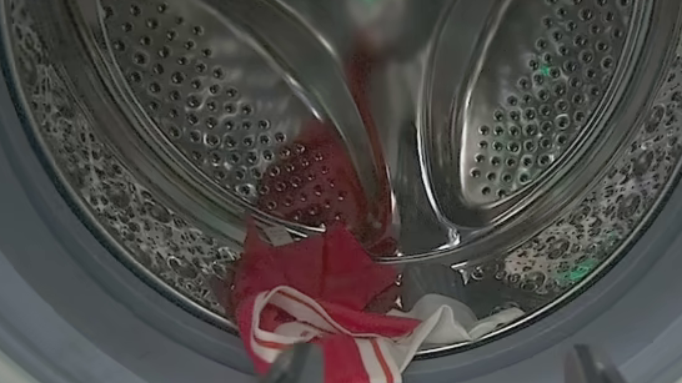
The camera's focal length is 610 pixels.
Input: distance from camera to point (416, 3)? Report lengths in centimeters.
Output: 52.0 cm.
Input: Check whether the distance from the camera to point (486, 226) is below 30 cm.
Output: No.
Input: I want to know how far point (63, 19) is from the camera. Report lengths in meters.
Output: 0.540 m.
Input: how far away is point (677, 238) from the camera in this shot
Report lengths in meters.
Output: 0.237 m.
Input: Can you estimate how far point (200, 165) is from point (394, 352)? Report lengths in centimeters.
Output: 35.0 cm.
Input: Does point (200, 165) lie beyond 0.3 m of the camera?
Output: Yes.
